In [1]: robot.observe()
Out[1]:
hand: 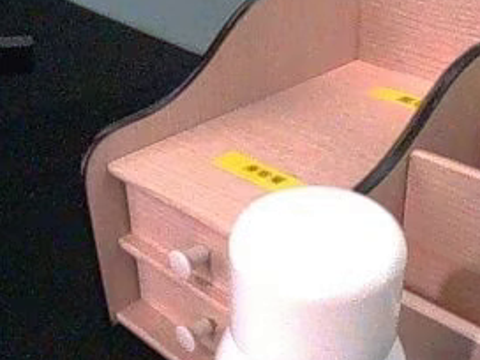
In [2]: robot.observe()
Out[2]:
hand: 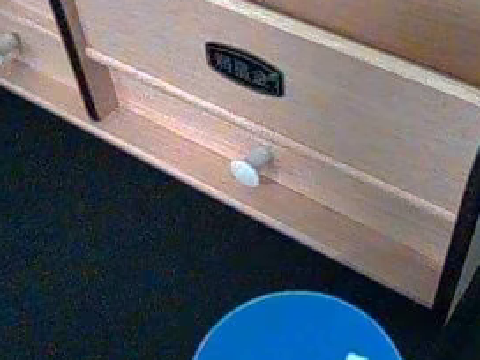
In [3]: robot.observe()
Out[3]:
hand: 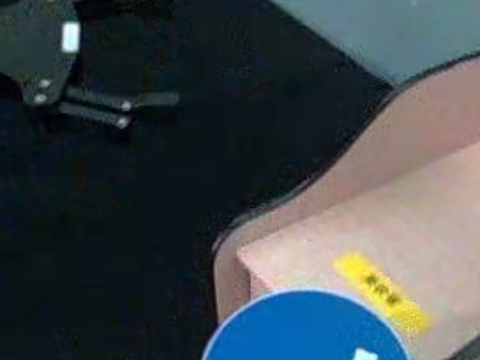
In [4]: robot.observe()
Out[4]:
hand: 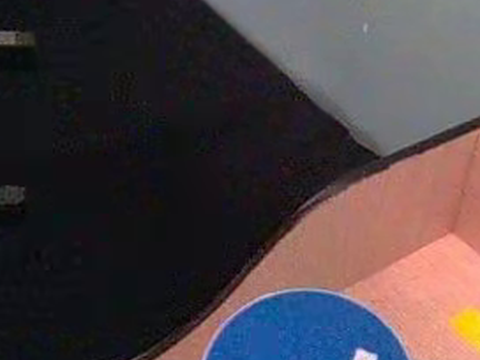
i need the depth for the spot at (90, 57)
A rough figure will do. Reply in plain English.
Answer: Somewhere near 577 mm.
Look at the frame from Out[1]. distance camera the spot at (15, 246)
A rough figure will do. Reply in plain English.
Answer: 394 mm.
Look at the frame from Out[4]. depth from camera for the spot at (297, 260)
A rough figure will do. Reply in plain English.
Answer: Somewhere near 243 mm.
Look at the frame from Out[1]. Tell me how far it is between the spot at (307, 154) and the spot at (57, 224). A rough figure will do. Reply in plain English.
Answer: Roughly 180 mm.
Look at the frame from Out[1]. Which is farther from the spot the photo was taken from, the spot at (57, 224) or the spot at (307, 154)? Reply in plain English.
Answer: The spot at (57, 224) is further away.
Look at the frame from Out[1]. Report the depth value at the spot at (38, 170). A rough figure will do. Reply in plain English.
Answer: The depth is 471 mm.
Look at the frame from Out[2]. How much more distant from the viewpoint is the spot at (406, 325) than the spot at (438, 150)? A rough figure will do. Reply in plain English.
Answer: The spot at (406, 325) is 41 mm farther back.
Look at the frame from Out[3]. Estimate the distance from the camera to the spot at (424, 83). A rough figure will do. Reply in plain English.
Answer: The depth is 326 mm.
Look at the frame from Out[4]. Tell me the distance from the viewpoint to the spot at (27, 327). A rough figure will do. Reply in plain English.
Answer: Somewhere near 364 mm.
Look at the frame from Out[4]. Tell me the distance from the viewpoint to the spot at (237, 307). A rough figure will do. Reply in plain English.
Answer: It's roughly 238 mm from the lens.
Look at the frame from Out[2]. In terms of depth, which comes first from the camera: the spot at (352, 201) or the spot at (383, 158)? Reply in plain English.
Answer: The spot at (383, 158) is nearer the lens.
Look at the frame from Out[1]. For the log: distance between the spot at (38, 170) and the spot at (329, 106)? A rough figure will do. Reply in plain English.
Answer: It comes to 222 mm.
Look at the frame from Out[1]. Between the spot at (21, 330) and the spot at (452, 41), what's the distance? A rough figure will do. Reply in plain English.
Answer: Just about 254 mm.
